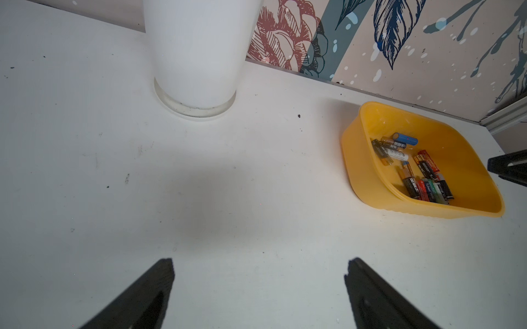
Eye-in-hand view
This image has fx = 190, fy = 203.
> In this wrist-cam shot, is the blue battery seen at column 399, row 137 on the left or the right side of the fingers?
right
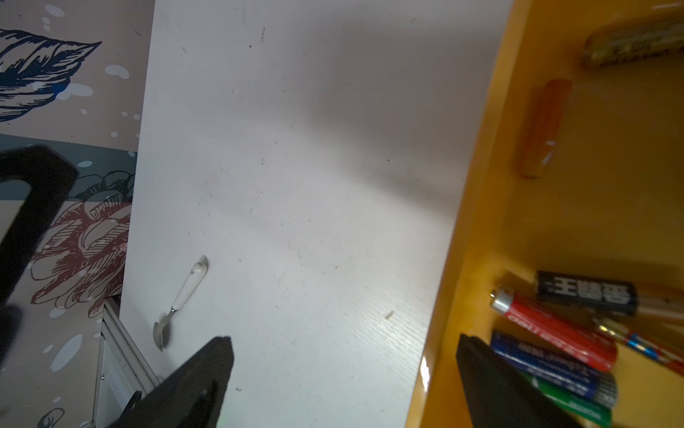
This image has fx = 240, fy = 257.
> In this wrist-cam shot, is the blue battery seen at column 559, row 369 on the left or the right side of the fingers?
right
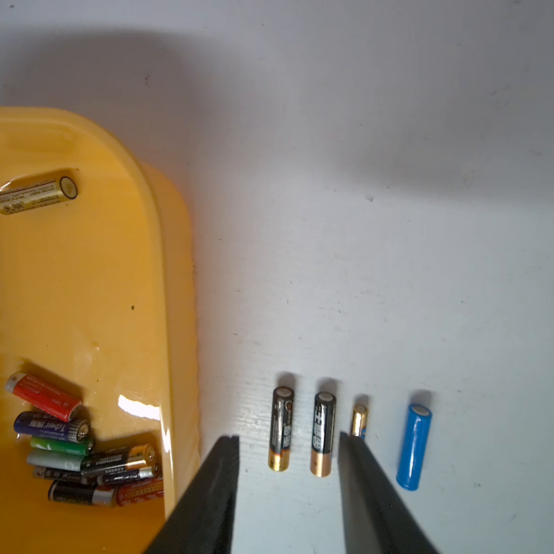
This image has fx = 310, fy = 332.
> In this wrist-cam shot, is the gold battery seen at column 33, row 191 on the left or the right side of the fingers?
left
